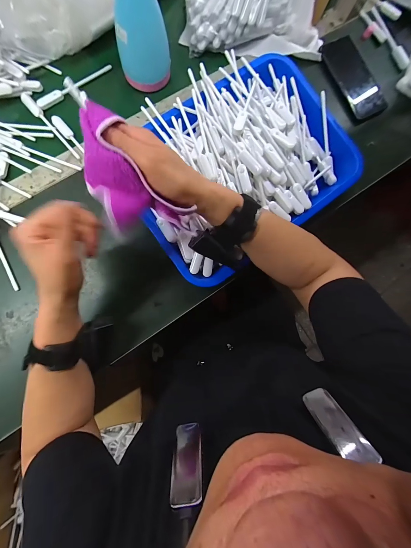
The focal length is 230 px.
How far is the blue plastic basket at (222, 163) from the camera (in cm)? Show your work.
Opposite edges: (147, 227), (324, 99)
Physical span parallel to the image plane ≈ 36.2 cm
Span in pixels = √((324 − 147)² + (227 − 99)²) = 218 px
Depth = focal length × physical span / span in pixels = 230 × 36.2 / 218 = 38.2 cm
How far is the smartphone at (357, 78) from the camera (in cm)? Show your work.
Opposite edges: (331, 41), (374, 116)
Physical span parallel to the image plane ≈ 17.3 cm
Span in pixels = √((374 − 331)² + (116 − 41)²) = 86 px
Depth = focal length × physical span / span in pixels = 230 × 17.3 / 86 = 46.3 cm
